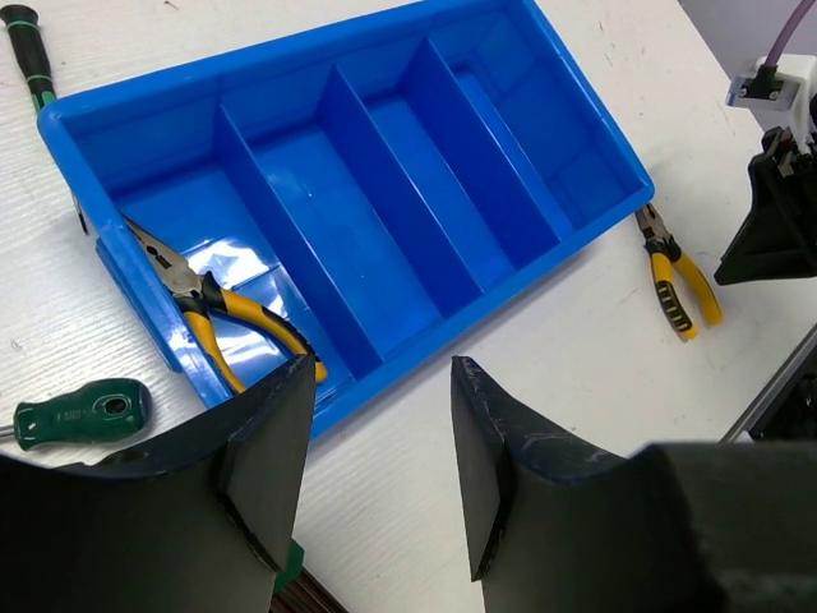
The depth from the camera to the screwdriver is 25 cm.
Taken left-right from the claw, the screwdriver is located 16 cm to the left.
